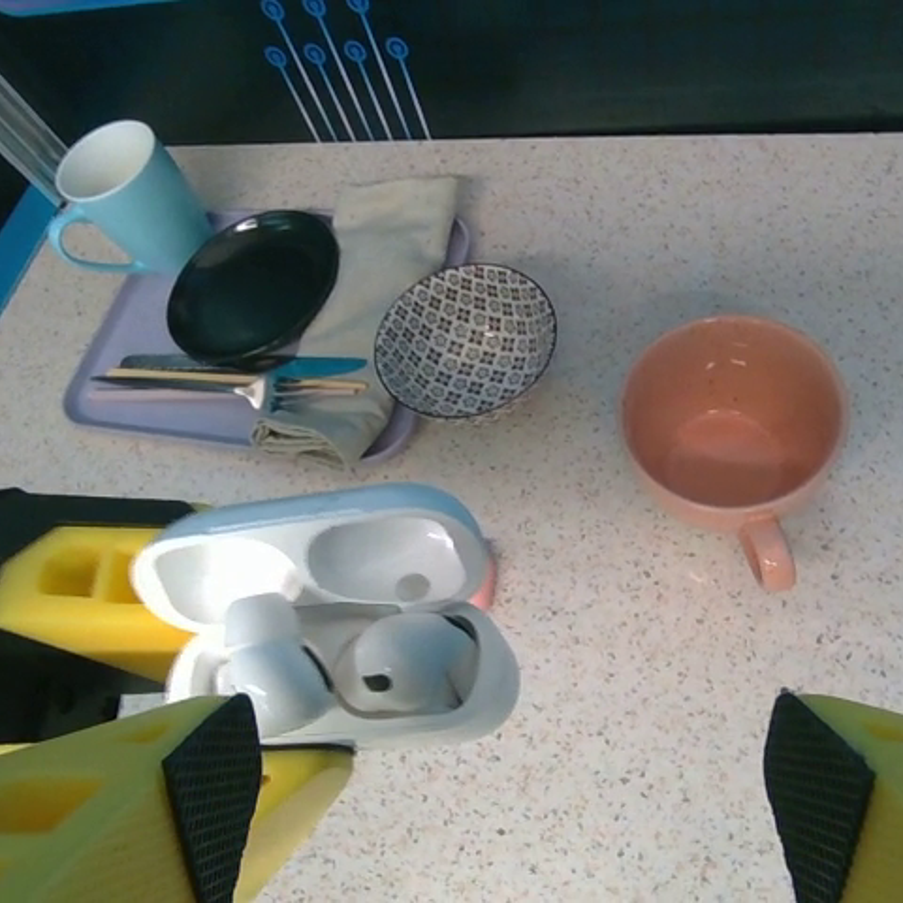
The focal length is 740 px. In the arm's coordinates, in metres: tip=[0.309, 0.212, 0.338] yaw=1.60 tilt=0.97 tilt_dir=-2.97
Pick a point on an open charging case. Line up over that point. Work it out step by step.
Open charging case: pixel (347, 621)
Spot straight below the gripper: (648, 825)
Error right in the picture ~ -0.038 m
Error up in the picture ~ 0.026 m
Picture right, in the arm's axes = (cos(yaw), sin(yaw)) = (cos(1.60), sin(1.60)) = (-0.029, 1.000)
Picture up, in the arm's axes = (-sin(yaw), cos(yaw)) = (-1.000, -0.029)
Move = error right * picture right + error up * picture up = -0.038 * (-0.029, 1.000) + 0.026 * (-1.000, -0.029) = (-0.025, -0.039) m
New position = tip + move = (0.309, 0.212) + (-0.025, -0.039) = (0.284, 0.173) m
Distance to move = sqrt((-0.025)**2 + (-0.039)**2) = 0.046 m
Lined up to begin with (within 0.02 m)? 0.046 >= 0.02, so no
